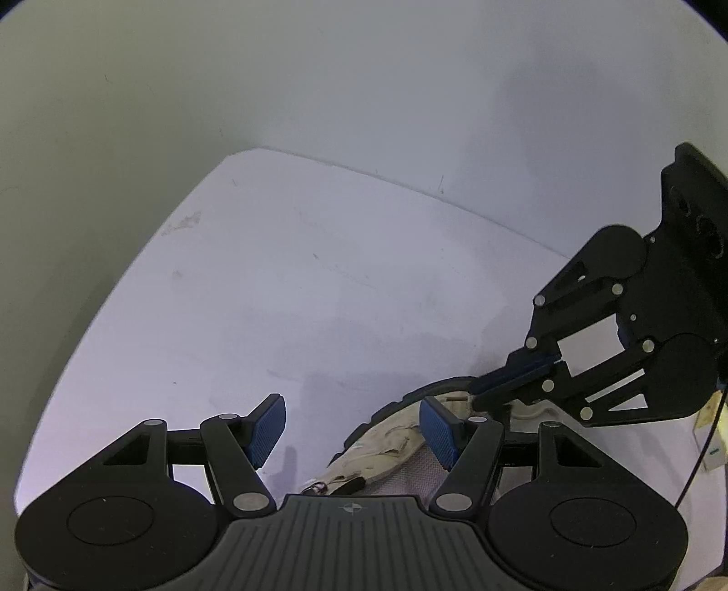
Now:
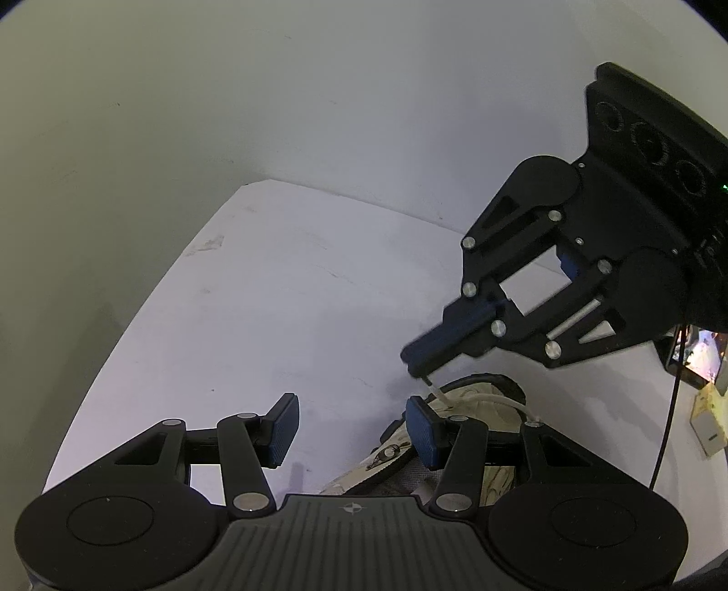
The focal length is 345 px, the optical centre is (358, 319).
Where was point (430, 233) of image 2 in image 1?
[431, 210]
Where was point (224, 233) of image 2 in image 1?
[204, 210]
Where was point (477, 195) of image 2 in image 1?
[485, 171]
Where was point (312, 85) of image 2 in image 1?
[304, 48]
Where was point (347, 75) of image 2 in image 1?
[343, 37]
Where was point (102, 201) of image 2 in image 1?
[94, 172]
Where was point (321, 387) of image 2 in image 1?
[291, 386]
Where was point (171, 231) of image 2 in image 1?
[163, 201]
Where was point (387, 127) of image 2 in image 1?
[387, 93]
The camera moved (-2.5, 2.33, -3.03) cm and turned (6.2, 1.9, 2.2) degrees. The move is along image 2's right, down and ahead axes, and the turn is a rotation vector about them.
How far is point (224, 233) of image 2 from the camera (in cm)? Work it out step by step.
Match in image 1: (204, 210)
Lens distortion: too large to triangulate
Depth by eye ≈ 35.6 cm
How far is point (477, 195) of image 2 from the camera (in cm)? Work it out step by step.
Match in image 1: (485, 171)
Lens distortion: too large to triangulate
Depth by eye ≈ 43.1 cm
